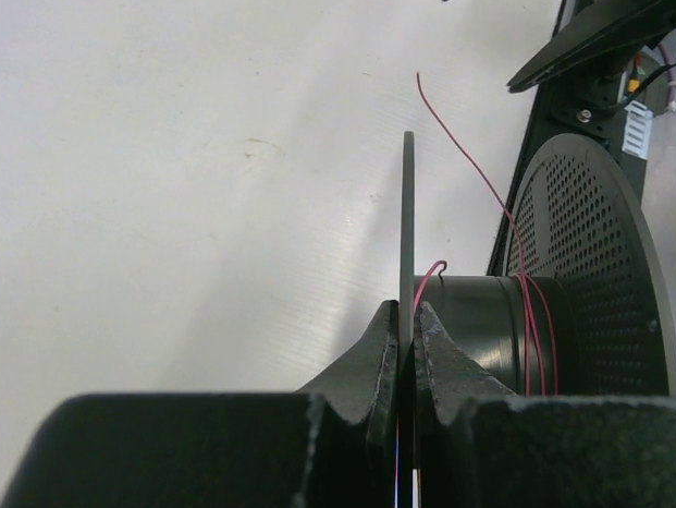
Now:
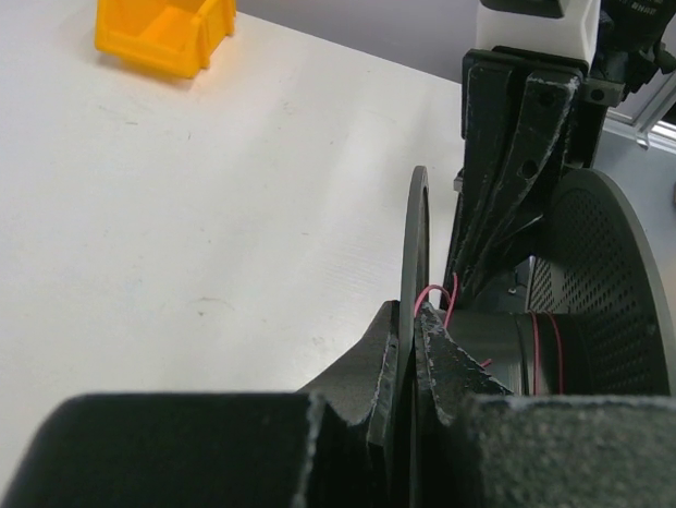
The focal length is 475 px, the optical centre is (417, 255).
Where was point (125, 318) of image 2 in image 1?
[168, 154]
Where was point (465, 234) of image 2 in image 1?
moved
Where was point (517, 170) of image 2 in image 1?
moved
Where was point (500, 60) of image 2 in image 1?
moved
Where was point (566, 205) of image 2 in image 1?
moved
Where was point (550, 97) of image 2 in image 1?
moved
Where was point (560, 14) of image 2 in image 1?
out of view
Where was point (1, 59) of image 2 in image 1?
out of view
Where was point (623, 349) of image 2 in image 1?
on the gripper
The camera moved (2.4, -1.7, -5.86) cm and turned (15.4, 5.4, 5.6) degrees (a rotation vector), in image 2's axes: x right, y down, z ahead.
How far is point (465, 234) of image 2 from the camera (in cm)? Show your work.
Match in image 1: it moved, so can't triangulate
Depth ≈ 24.9 cm
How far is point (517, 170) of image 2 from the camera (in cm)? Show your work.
Match in image 1: it moved, so can't triangulate
Depth ≈ 23.6 cm
